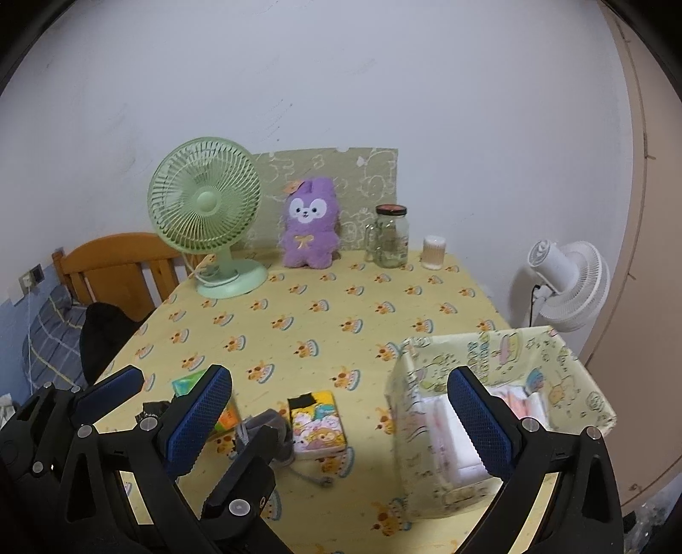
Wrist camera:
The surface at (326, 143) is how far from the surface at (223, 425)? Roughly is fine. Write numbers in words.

Sixty-two centimetres

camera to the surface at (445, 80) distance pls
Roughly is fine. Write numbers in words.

Forty-seven centimetres

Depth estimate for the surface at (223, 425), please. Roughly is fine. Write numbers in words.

Twenty-four centimetres

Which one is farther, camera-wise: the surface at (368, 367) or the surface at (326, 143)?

The surface at (326, 143)

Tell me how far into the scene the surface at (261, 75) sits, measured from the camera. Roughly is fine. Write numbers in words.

Forty-seven centimetres

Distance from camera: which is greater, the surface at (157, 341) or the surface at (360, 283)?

The surface at (360, 283)

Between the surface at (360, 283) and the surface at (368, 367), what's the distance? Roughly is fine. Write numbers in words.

Twenty-four centimetres

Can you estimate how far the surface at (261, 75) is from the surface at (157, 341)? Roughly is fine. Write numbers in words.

Sixty-six centimetres

